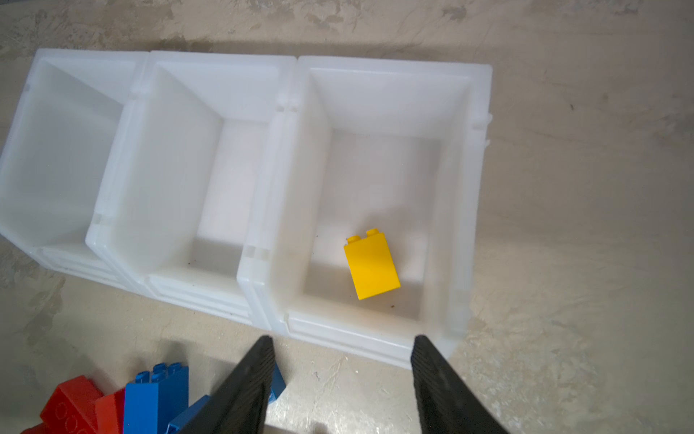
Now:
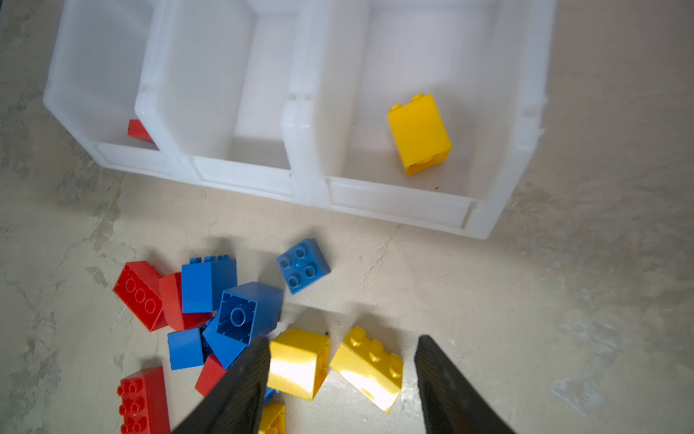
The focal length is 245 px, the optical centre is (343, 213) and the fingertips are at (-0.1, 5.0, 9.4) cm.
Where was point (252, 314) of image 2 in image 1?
out of view
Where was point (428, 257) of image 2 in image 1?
[380, 376]
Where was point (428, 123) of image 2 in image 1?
[380, 261]
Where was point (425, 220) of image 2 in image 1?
[375, 357]
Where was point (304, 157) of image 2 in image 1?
[260, 303]
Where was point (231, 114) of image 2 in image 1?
[193, 218]
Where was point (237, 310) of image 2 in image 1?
out of view
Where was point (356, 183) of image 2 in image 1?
[312, 319]
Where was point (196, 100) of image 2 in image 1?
[155, 218]
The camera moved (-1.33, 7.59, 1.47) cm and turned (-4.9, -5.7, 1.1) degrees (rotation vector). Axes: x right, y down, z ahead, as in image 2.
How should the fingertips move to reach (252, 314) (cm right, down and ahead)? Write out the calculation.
Match in image 1: out of view, so can't triangulate
Estimated depth: about 19.8 cm
Right of the camera: about -7.3 cm
Down from the camera: about 7.6 cm
Offset = (right, down, depth) - fingertips = (-7.3, 7.6, 19.8) - (-0.1, 5.0, 9.4) = (-7.2, 2.6, 10.4) cm
Between the fingers? no
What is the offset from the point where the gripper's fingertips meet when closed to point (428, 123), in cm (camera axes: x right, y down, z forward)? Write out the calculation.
Match in image 1: (380, 261)
Lens distortion: small
Without the rotation = (380, 261) rotated by (4.9, 5.7, -1.1) degrees = (405, 239)
Disparity in y = 239 - 123 = 116 px
Pixels from centre = 239 - 213 = 26 px
Depth = (focal length * move down - pixels from centre * move ahead) / disparity = (245 * 7.59 - 26 * 1.47) / 116 = (1859.55 - 38.22) / 116 = 1821.33 / 116 = 15.7 cm
Right of the camera: about 5.5 cm
Down from the camera: about -5.4 cm
Offset = (right, down, depth) - fingertips = (5.5, -5.4, 15.7) - (-0.1, 5.0, 9.4) = (5.6, -10.4, 6.3) cm
Between the fingers? no
